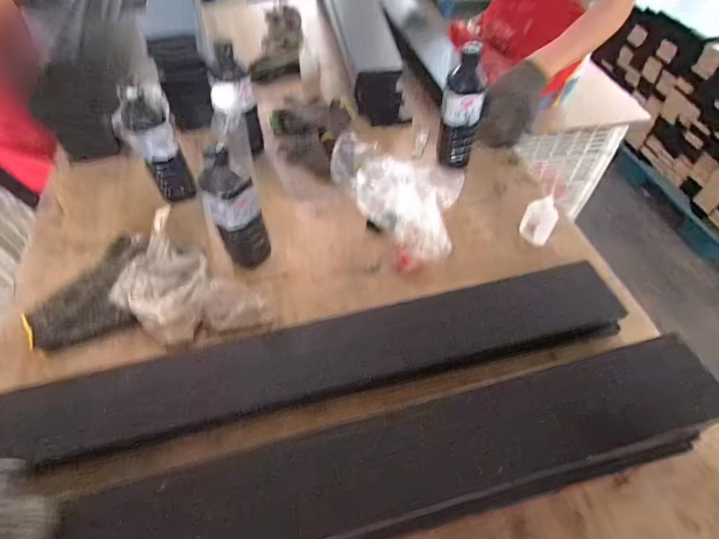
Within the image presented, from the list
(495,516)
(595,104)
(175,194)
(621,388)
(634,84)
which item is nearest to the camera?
(495,516)

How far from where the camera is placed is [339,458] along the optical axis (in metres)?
0.484

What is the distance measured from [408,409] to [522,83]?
0.665 meters

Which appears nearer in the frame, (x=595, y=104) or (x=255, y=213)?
(x=255, y=213)

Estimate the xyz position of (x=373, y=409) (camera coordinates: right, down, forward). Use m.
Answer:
(0.018, 0.182, 0.524)

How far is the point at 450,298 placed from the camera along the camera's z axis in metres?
0.579

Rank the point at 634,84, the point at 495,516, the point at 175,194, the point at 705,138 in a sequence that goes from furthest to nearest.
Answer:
the point at 634,84 → the point at 705,138 → the point at 175,194 → the point at 495,516

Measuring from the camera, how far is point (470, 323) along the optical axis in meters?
0.571

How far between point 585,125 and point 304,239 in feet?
3.527

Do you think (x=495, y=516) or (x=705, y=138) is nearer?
(x=495, y=516)

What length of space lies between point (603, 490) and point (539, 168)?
1072 mm

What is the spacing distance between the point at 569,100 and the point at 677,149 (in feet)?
2.713

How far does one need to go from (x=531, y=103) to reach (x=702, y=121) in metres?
1.332

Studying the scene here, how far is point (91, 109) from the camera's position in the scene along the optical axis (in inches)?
29.62

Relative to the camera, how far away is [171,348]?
0.538m

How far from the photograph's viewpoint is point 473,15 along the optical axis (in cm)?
112.5

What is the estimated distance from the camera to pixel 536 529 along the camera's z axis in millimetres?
415

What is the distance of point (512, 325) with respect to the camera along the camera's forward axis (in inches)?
22.00

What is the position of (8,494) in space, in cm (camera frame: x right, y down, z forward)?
(-29.1, 18.7, 33.5)

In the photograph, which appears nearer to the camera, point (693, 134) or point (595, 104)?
point (595, 104)

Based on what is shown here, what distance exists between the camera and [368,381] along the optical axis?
54.4cm

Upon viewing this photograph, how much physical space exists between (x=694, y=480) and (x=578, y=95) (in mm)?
1152

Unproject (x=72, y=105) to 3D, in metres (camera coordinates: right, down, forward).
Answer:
(-0.522, -0.299, 0.735)
